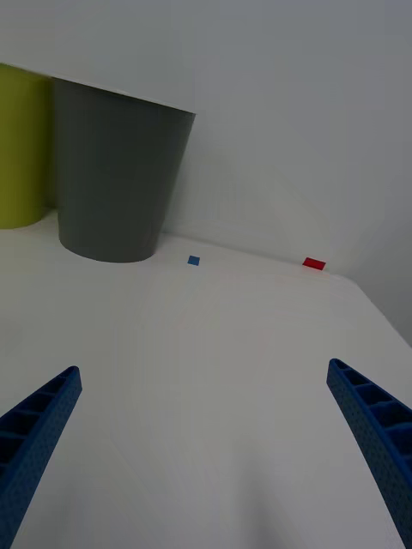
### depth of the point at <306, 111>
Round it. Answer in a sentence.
The camera sees the point at <306, 111> at a depth of 57 centimeters.

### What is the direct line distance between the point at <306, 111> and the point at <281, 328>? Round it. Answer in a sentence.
Measured point to point, the point at <306, 111> and the point at <281, 328> are 38 centimeters apart.

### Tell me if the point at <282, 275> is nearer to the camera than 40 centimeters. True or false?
False.

